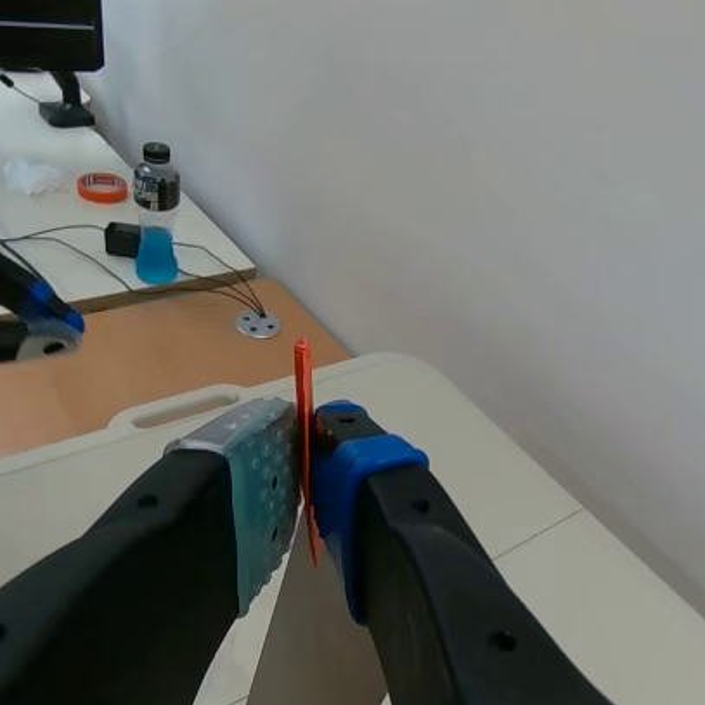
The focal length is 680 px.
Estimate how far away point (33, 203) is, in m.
1.224
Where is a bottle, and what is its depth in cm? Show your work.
Location: (155, 177)
Endpoints: (156, 142), (156, 284)
Size in the image = 284 - 142 = 142 px
Actual size ≈ 22.8 cm
Depth = focal length × actual size / size in the image = 680 × 22.8 / 142 = 109.2 cm
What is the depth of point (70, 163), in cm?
136.8
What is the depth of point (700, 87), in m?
0.574
